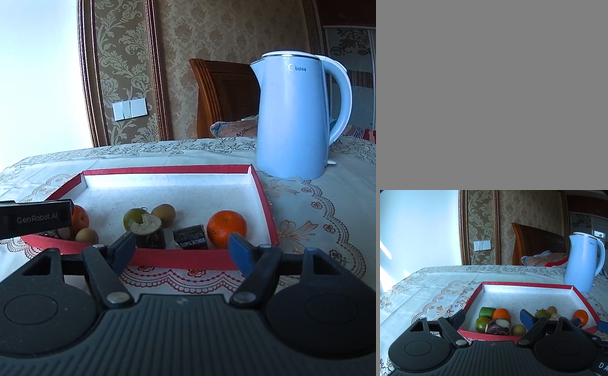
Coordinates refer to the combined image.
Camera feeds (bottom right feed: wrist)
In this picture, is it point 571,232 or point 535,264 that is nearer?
point 535,264

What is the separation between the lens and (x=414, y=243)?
659 mm

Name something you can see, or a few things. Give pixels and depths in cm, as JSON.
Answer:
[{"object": "cream floral tablecloth", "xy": [422, 290], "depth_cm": 36.7}, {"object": "small tan longan", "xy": [518, 329], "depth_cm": 17.5}, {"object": "shallow rectangular tray", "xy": [471, 298], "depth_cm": 26.0}, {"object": "orange mandarin", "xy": [502, 315], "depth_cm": 19.1}, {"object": "round green fruit", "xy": [482, 324], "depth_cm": 18.6}]

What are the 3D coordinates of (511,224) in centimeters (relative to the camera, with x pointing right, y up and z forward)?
(21.8, 71.6, 110.7)

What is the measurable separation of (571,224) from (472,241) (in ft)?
11.55

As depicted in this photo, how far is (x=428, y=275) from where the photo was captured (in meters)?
0.53

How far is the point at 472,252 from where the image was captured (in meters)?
0.91

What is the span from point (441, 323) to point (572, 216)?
4.08 meters

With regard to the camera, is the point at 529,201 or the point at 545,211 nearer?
the point at 529,201

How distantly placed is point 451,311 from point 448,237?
29.40 inches

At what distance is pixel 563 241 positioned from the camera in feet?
6.49

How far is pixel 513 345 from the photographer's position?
5.6cm

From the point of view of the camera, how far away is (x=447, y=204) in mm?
652

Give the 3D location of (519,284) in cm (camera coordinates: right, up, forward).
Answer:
(8.2, 0.1, 32.4)

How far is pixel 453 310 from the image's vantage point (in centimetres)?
26.6

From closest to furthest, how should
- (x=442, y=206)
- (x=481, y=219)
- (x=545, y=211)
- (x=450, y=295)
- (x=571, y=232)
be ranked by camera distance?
(x=450, y=295), (x=442, y=206), (x=481, y=219), (x=545, y=211), (x=571, y=232)

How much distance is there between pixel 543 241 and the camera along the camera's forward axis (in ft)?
4.62

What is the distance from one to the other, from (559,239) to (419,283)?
2461 mm
